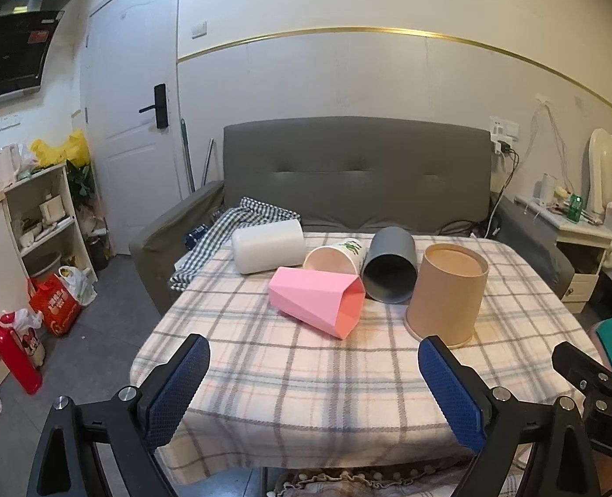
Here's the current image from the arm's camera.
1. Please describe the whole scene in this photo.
A table with a plaid cloth stands in front of a grey sofa, with several cup-like containers in different colours on it. To the left are a white door and a shelf with bags around it, and to the right is a small white table with items on it. Dark gripper fingers with blue pads show at the bottom of the view.
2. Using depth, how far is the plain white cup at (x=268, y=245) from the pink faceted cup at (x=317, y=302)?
5.5 inches
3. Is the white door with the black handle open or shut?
The white door is shut.
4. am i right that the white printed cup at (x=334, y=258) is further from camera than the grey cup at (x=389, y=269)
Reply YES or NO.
NO
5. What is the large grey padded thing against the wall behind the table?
It is a sofa.
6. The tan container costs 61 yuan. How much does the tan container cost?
The tan container costs 61 yuan.
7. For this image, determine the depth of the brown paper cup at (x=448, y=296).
8.9 inches
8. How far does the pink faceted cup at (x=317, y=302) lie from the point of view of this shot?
10.2 inches
